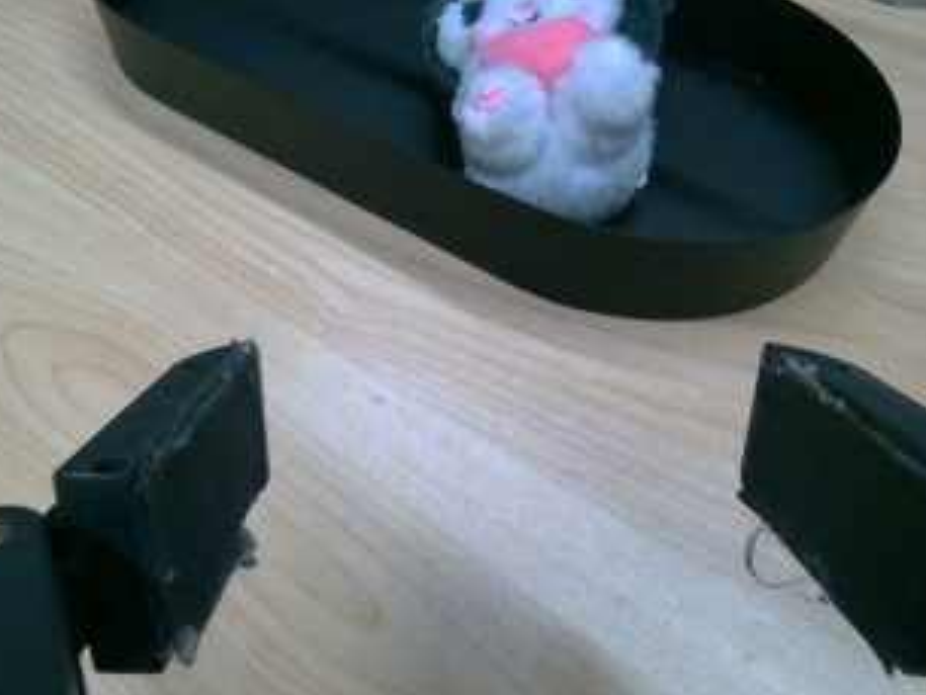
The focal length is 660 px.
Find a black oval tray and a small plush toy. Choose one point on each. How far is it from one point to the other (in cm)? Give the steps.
Black oval tray: at (292, 71), depth ≈ 24.7 cm
Small plush toy: at (554, 77), depth ≈ 16.3 cm
Difference across the image ≈ 9.3 cm
Depth difference = 24.7 - 16.3 = 8.4 cm
Straight-line distance = √(difference across the image² + depth difference²) = √(9.3² + 8.4²) = 12.5 cm
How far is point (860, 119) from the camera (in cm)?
21.2
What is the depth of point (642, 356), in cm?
17.5
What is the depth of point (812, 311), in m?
0.187
